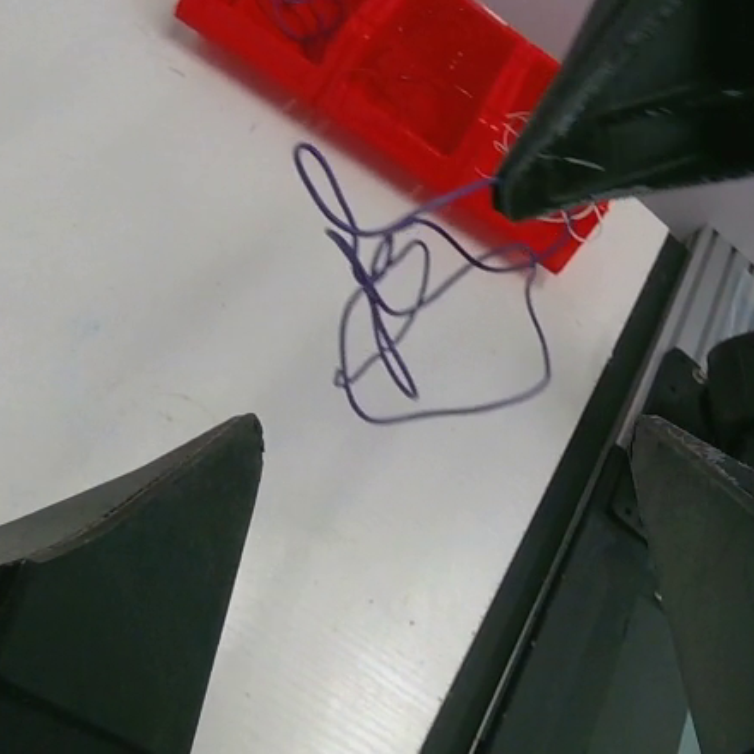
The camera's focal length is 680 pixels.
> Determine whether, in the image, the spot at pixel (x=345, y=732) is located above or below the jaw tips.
below
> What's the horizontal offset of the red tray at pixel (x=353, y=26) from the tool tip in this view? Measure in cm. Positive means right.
-7.2
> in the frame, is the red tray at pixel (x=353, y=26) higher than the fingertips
yes
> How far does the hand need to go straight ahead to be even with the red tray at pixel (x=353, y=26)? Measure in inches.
16.7
